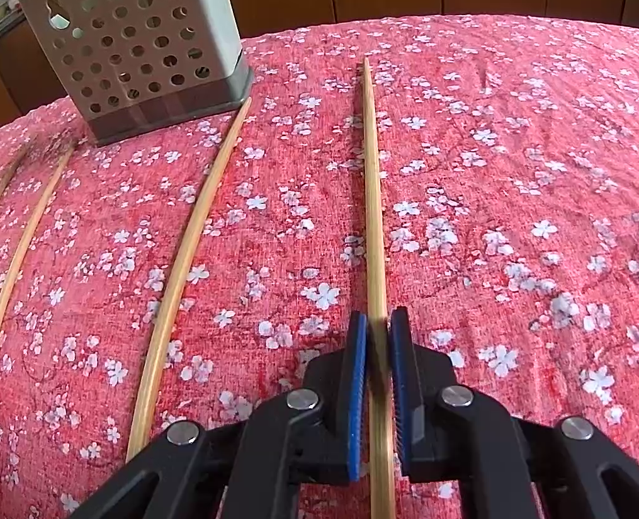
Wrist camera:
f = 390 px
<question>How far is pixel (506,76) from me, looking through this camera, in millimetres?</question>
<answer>209 millimetres</answer>
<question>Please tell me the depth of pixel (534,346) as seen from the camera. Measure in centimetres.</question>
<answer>11.3 centimetres</answer>
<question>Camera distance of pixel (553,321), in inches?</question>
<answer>4.6 inches</answer>
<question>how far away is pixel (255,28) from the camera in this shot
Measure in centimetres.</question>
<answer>117.4 centimetres</answer>
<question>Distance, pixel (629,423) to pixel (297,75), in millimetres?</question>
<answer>270 millimetres</answer>
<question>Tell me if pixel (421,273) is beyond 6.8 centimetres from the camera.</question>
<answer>yes</answer>
